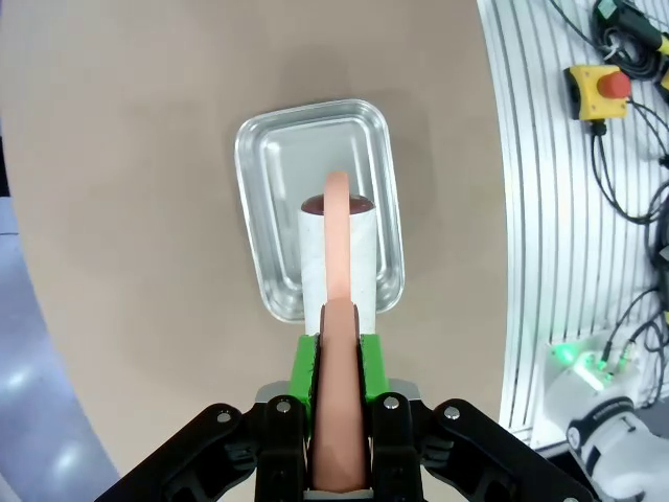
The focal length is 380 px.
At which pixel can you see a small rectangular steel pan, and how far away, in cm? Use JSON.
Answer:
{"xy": [282, 199], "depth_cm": 32.8}

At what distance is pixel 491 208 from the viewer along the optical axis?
361 millimetres

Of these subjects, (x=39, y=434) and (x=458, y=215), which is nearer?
(x=458, y=215)

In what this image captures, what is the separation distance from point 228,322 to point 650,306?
0.735 meters

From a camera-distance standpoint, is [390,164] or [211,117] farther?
[211,117]

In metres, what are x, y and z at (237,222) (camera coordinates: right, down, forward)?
(-0.096, -0.035, 0.375)

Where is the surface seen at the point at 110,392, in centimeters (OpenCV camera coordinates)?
(-31.3, 19.0, 44.6)

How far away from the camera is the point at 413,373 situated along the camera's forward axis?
41.5 cm

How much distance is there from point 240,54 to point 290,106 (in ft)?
0.245

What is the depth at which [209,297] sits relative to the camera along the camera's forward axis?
399 mm

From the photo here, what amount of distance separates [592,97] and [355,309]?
1.596 ft

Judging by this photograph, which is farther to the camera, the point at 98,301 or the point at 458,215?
the point at 98,301

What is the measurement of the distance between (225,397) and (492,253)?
355 millimetres

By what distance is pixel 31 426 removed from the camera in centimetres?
172.9

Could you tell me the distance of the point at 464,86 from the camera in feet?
1.082

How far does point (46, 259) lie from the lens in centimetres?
39.6

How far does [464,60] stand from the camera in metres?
0.322

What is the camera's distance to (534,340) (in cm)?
56.0
